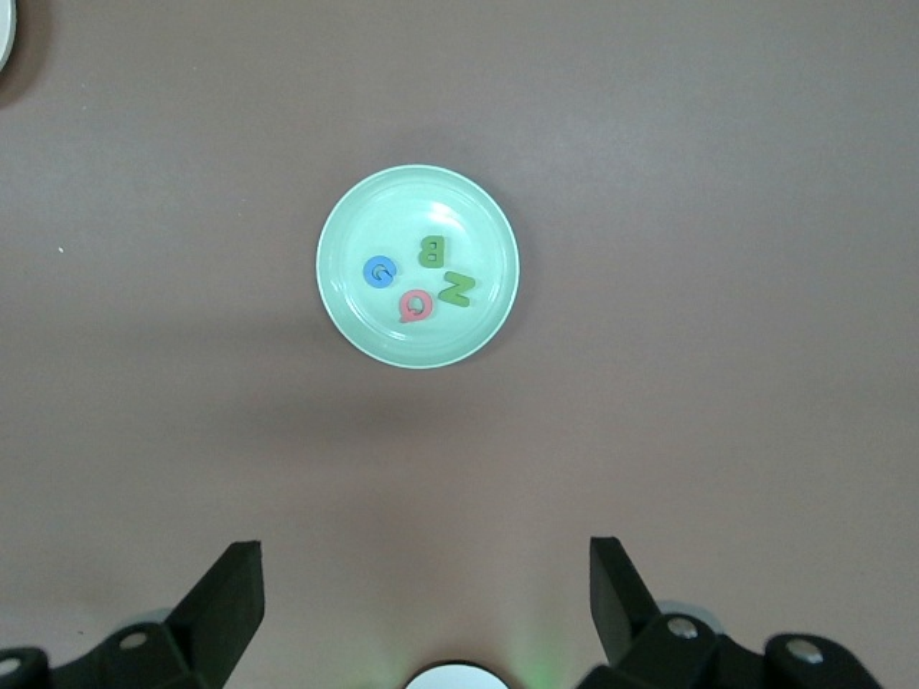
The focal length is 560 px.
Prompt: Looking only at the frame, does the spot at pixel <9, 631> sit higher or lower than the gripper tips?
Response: lower

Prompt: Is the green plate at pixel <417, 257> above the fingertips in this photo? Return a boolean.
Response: true

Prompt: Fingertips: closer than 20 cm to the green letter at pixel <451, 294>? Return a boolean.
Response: false

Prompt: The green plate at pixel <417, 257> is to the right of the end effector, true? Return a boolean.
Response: false

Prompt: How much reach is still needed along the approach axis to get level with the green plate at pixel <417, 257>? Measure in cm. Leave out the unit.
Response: 41.3

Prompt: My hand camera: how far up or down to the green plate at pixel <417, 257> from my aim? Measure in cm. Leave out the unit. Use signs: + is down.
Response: -10.3

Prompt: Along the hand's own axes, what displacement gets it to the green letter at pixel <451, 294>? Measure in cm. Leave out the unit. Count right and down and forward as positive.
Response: [0.3, -6.5, 41.3]

